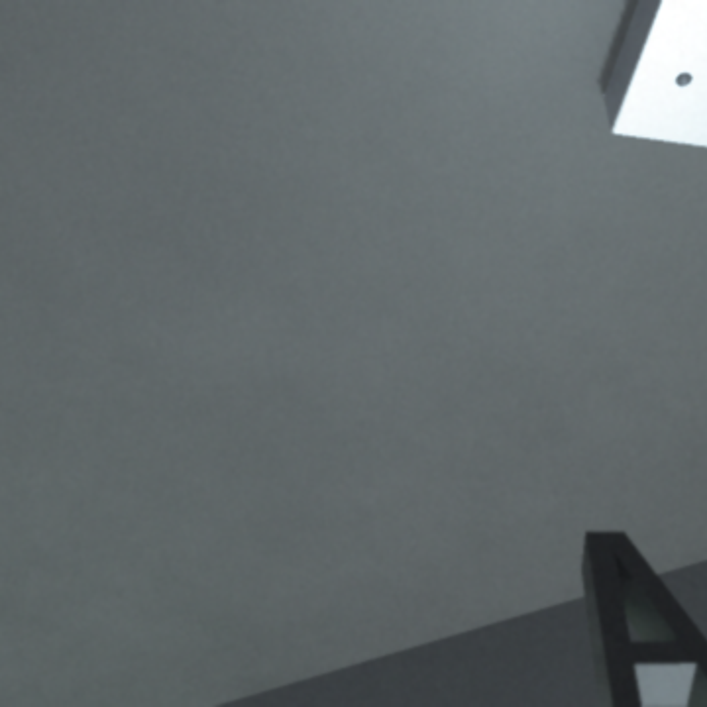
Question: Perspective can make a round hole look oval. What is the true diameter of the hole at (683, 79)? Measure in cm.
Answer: 0.5

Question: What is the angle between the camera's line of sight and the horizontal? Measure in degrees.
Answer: 41

